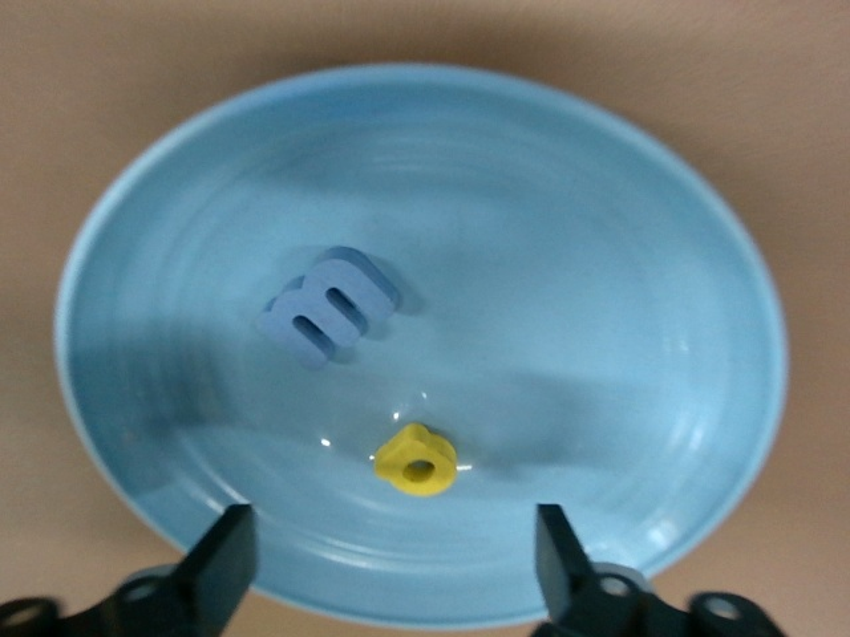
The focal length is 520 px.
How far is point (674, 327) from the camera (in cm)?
14.2
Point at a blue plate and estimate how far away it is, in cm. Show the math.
Location: (598, 266)
Edge pixels: (56, 347), (786, 347)
Size in pixels = 786 − 56 = 730 px
True size ≈ 18.3 cm
Depth = focal length × true size / size in pixels = 520 × 18.3 / 730 = 13.0 cm
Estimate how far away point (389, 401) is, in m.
0.165
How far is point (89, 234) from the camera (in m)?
0.116
